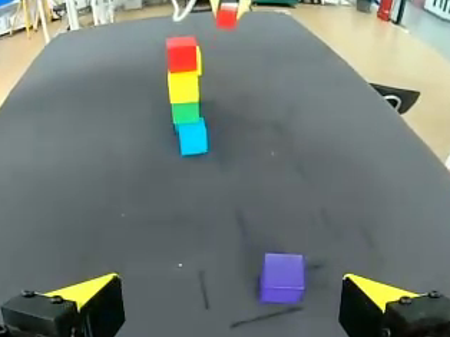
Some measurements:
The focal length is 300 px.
Prompt: Width of the purple cube please.
Response: 3 centimetres, roughly.

Prompt: depth from camera for the purple cube
Response: 21 centimetres or so.

